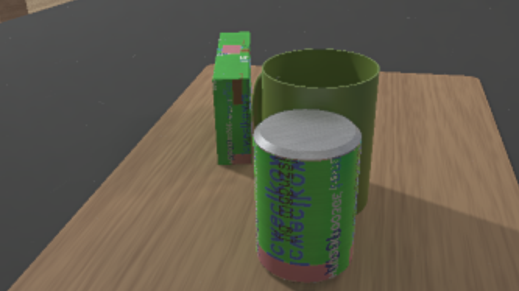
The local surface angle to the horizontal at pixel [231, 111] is 90 degrees.
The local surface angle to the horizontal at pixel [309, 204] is 90 degrees.
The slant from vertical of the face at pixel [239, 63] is 90 degrees.
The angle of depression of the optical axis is 28 degrees.
